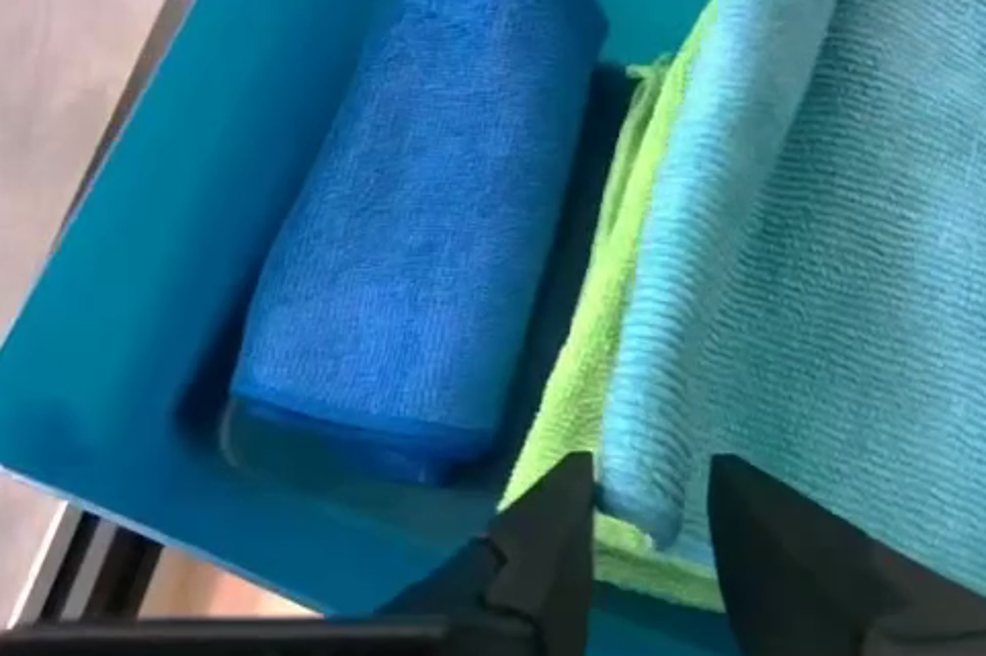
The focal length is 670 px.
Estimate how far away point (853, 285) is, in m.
0.131
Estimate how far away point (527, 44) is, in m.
0.183
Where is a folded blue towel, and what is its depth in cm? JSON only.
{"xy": [413, 236], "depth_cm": 17.3}
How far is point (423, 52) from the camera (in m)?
0.183
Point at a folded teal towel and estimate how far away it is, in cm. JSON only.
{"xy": [894, 279], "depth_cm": 13.1}
